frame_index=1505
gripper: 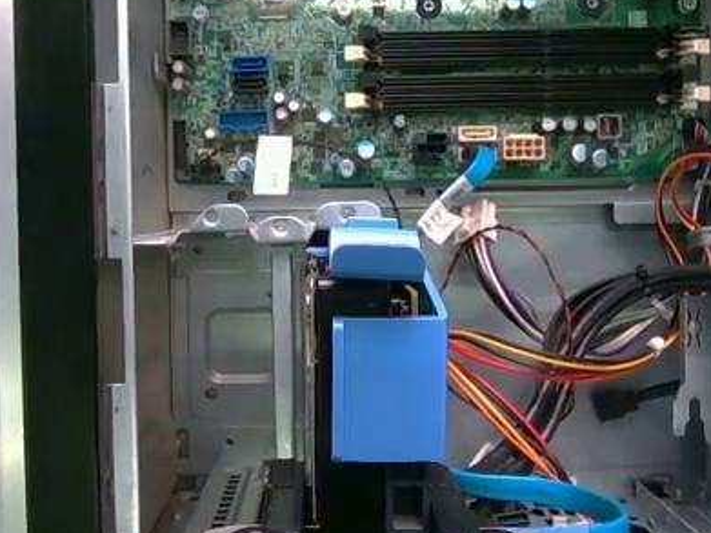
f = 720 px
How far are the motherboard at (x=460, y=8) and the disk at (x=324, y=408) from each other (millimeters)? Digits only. 247
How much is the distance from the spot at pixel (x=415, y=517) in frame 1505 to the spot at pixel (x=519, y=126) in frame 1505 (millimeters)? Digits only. 232
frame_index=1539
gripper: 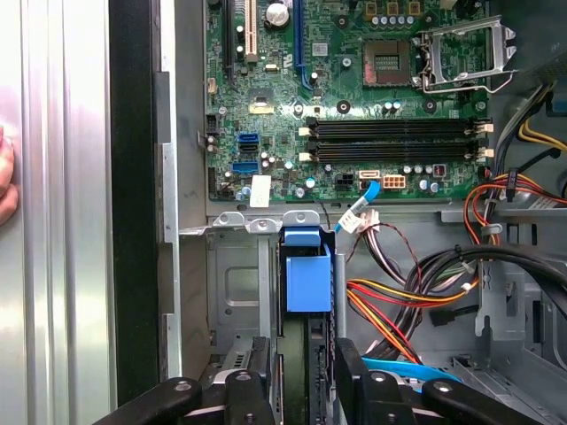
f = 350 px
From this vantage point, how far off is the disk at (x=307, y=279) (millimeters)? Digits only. 165
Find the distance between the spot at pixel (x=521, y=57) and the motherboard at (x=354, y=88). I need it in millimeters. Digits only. 129
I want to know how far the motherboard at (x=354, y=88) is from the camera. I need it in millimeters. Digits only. 303
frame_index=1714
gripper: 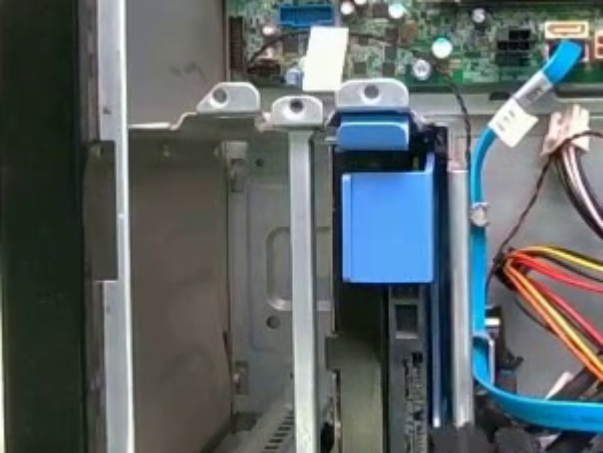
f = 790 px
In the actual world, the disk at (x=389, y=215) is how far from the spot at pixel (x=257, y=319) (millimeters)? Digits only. 179
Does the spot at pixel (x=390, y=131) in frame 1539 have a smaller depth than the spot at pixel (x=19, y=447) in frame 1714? Nope
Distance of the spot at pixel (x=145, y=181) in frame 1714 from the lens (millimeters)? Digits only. 260
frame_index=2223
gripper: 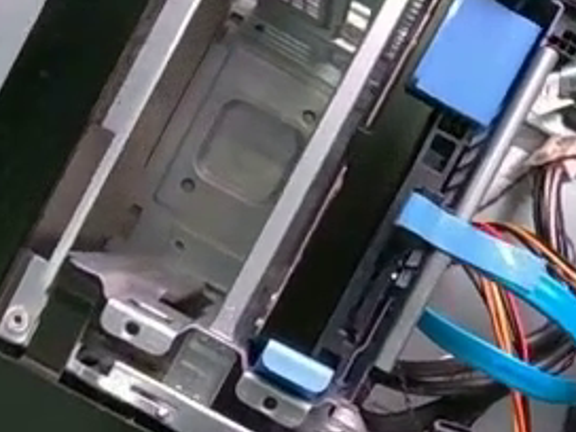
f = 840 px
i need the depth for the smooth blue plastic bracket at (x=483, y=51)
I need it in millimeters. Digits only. 193
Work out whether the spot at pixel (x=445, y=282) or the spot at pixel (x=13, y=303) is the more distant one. spot at pixel (x=445, y=282)
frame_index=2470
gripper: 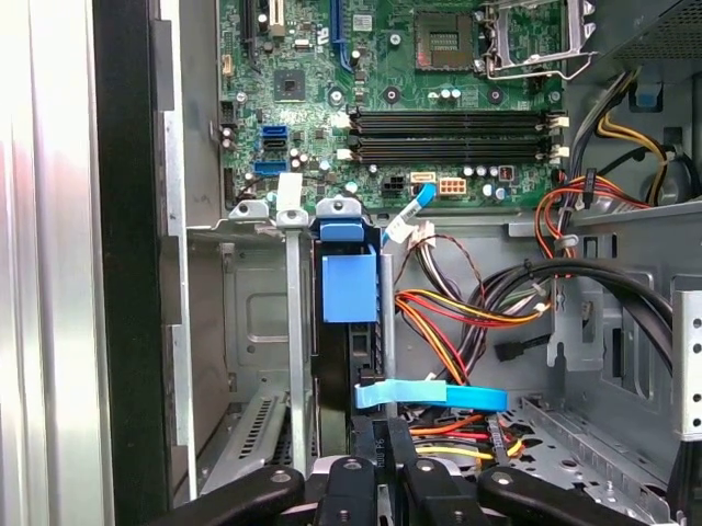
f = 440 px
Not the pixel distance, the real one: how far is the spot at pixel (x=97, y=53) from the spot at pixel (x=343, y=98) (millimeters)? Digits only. 185
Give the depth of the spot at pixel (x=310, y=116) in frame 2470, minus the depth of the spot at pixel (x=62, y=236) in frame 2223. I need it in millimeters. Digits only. 117
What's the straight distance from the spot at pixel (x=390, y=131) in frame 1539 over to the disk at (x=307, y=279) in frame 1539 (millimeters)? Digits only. 186
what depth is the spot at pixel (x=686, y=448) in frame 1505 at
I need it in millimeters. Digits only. 360
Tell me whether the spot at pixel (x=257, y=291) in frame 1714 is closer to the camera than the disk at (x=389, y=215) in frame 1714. Nope
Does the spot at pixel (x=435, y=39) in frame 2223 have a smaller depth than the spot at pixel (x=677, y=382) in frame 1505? Yep
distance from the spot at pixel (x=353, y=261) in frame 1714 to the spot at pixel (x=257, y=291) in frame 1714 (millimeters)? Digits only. 170
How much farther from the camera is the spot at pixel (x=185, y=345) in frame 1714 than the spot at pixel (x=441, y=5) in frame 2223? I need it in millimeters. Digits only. 98
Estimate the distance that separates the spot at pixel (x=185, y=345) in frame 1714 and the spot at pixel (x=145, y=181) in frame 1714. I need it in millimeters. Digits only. 67
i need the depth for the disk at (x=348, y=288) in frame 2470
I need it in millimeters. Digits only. 167
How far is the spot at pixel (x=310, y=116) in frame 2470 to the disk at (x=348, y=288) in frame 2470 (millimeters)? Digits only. 179
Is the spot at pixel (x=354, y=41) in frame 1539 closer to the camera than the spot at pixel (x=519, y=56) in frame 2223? Nope
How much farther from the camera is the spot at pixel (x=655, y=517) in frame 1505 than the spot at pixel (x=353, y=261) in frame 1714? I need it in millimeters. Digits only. 139
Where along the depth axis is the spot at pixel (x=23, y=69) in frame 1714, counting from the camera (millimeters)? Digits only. 184
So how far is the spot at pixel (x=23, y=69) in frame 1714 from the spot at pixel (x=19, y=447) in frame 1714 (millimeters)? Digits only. 84
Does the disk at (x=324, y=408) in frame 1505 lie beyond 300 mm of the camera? Nope
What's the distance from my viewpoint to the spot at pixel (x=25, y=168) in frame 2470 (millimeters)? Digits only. 313
